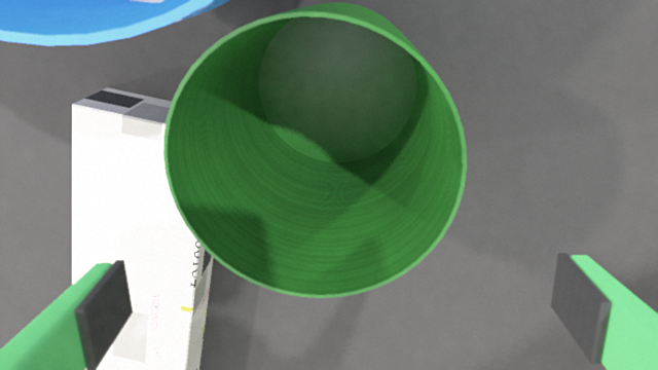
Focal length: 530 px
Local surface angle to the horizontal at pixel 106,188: 0°
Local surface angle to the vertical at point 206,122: 2°
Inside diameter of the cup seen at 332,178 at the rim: 0.08 m
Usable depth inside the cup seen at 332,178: 0.10 m
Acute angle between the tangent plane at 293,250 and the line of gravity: 2°
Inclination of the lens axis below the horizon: 67°
